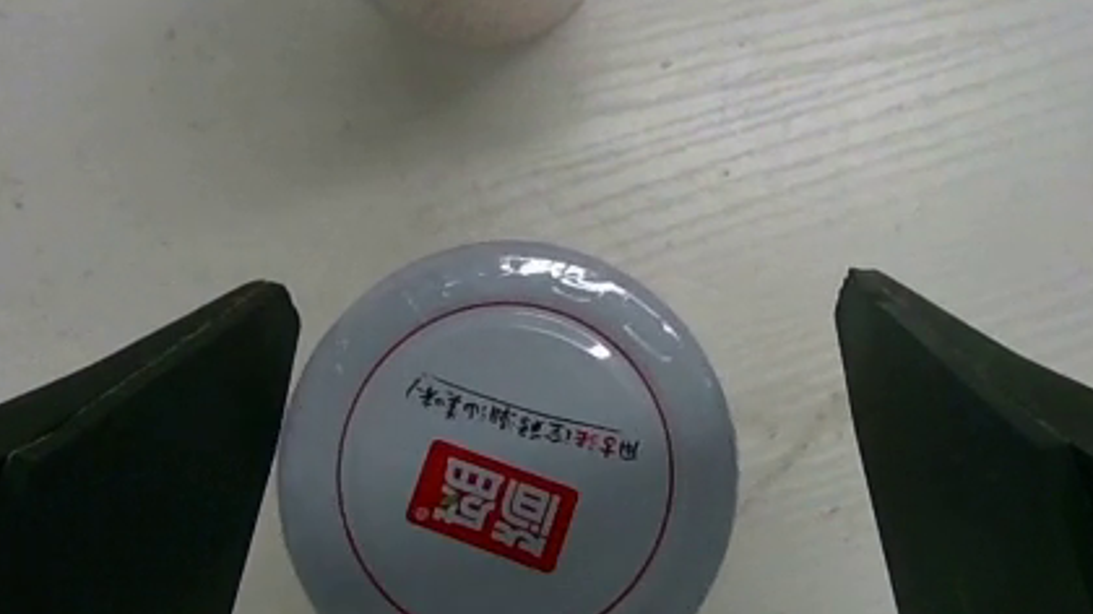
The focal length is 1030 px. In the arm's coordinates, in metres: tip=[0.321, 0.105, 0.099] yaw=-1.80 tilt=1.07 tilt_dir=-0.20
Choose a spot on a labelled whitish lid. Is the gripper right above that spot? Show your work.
Labelled whitish lid: at (508, 472)
Going straight down, the gripper lands at: (563, 300)
Offset right in the image ≈ -0.007 m
Offset up in the image ≈ -0.023 m
Image right, in the arm's axes = (cos(yaw), sin(yaw)) = (cos(-1.80), sin(-1.80)) = (-0.227, -0.974)
Image up, in the arm's axes = (-sin(yaw), cos(yaw)) = (0.974, -0.227)
Move = offset right × image right + offset up × image up = -0.007 × (-0.227, -0.974) + (-0.023) × (0.974, -0.227) = (-0.021, 0.012) m
Goal = tip + move = (0.321, 0.105) + (-0.021, 0.012) = (0.300, 0.117) m
Distance to move = √((-0.021)² + 0.012²) = 0.024 m
Lined up (within 0.02 m)? 0.024 ≥ 0.02, so no
